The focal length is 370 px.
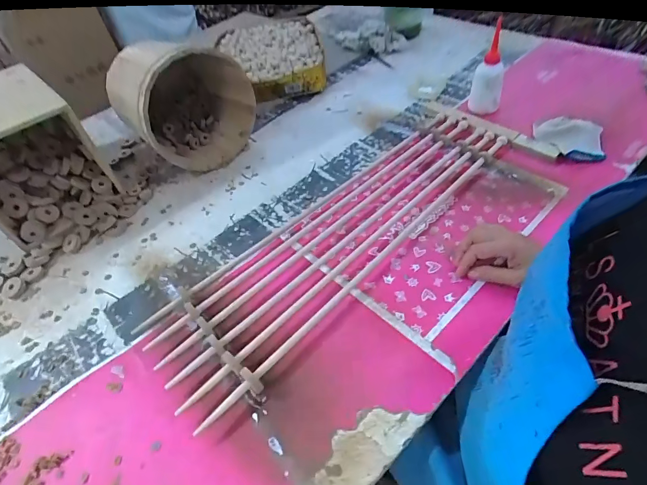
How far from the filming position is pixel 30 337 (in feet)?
1.821

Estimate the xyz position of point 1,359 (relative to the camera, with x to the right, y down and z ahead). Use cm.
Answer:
(-46.2, 16.8, 53.7)

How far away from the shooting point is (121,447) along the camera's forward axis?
1.445 ft

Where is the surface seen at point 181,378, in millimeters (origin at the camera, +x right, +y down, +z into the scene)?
(-178, 172, 471)

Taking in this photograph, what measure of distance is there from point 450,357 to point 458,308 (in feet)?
0.236

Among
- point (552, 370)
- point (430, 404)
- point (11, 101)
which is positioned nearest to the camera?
point (552, 370)

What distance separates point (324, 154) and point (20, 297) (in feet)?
1.940

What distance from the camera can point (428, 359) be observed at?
47.4cm

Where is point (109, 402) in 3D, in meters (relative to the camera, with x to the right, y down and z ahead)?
(-0.273, 0.205, 0.478)

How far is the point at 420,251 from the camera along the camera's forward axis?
1.898 ft

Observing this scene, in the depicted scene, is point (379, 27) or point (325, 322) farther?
point (379, 27)

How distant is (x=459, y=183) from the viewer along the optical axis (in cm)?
65.3

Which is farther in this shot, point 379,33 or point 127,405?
point 379,33

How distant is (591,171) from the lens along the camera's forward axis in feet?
2.075

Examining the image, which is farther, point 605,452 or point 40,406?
point 40,406

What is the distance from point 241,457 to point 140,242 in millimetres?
420

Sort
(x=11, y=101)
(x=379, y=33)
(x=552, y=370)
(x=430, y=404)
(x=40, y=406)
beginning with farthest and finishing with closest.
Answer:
(x=379, y=33) → (x=11, y=101) → (x=40, y=406) → (x=430, y=404) → (x=552, y=370)

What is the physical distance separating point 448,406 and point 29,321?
2.036 feet

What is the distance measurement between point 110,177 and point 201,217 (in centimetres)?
20.8

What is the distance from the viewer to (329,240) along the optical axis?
0.614 metres

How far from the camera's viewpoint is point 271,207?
0.689 metres

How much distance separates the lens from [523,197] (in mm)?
626

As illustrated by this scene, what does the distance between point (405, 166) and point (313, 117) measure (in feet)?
0.971
